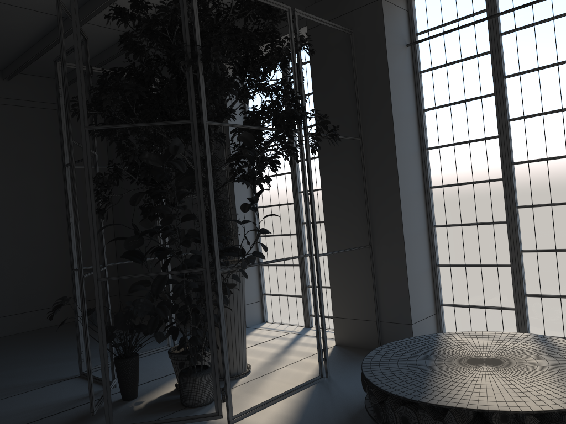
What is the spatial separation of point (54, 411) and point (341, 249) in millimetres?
3169

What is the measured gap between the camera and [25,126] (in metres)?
8.29

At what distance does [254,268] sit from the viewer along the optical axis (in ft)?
23.3

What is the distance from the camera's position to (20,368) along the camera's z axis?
18.9ft

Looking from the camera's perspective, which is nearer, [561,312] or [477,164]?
[561,312]

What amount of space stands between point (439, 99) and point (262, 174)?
215 centimetres

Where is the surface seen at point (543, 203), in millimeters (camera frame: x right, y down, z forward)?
(2412, -79, 4547)

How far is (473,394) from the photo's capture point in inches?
112

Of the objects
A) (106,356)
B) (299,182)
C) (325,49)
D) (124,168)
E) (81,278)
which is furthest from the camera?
(299,182)

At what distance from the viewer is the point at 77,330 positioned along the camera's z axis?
17.1 ft

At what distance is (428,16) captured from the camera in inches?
205

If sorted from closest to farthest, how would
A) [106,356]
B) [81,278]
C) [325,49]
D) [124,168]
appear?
[106,356] < [81,278] < [124,168] < [325,49]

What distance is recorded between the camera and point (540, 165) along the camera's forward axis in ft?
14.9

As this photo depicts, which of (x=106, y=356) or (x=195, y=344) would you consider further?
(x=195, y=344)

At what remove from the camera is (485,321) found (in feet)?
16.3

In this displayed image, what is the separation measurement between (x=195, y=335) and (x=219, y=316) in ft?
2.65

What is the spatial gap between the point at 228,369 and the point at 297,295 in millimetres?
3108

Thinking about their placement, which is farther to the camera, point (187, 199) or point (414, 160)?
point (187, 199)

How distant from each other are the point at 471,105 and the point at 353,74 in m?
1.25

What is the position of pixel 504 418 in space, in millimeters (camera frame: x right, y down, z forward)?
(1212, 1128, 2677)

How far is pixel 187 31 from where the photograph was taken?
3.63 meters

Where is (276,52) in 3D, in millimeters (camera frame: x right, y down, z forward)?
(-73, -1685, 5161)

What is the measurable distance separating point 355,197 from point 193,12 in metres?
2.55
